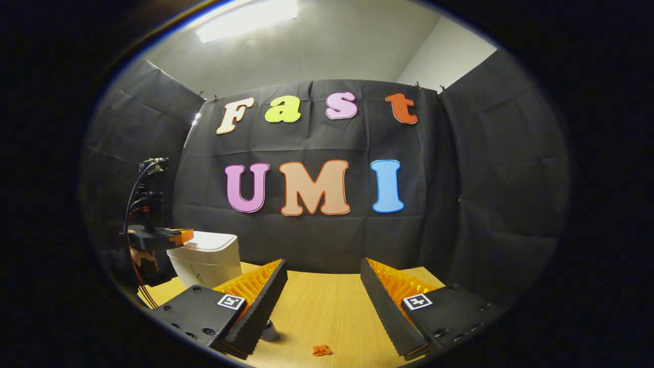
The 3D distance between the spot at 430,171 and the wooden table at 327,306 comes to 828mm.
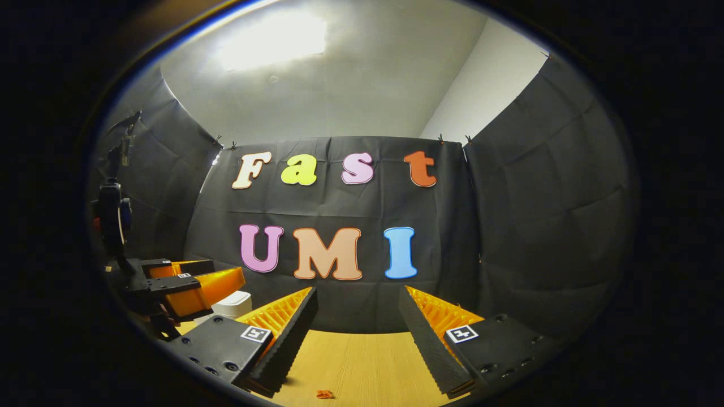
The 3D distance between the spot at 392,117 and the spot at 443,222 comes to 1856mm.
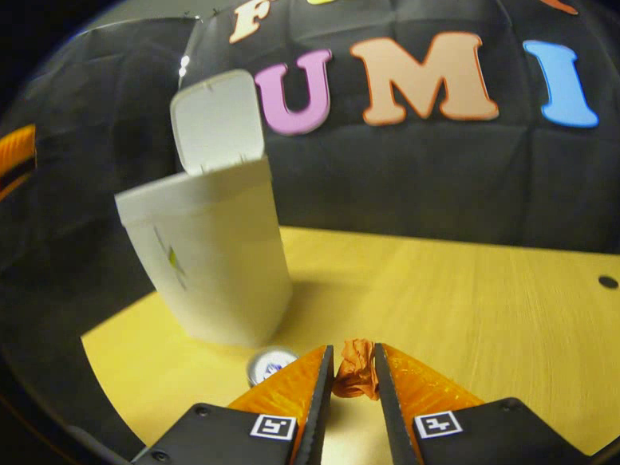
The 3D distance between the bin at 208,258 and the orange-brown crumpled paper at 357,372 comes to 221mm.
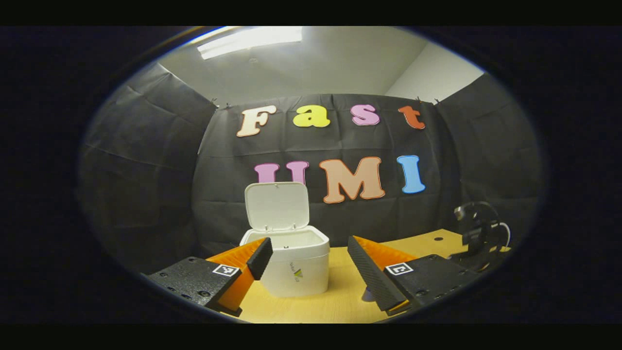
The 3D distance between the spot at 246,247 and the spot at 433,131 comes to 1051mm.
